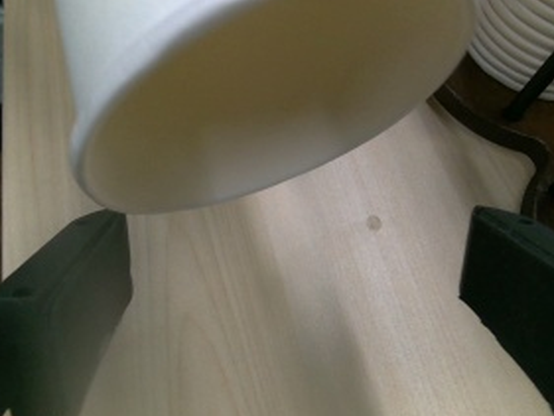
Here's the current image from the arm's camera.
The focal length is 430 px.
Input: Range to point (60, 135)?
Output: Approximately 19.3 cm.
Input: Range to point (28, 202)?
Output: Approximately 17.9 cm.
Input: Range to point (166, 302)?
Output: Approximately 16.2 cm.
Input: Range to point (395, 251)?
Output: Approximately 17.1 cm.
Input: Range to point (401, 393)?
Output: Approximately 15.0 cm.
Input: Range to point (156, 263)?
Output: Approximately 16.8 cm.
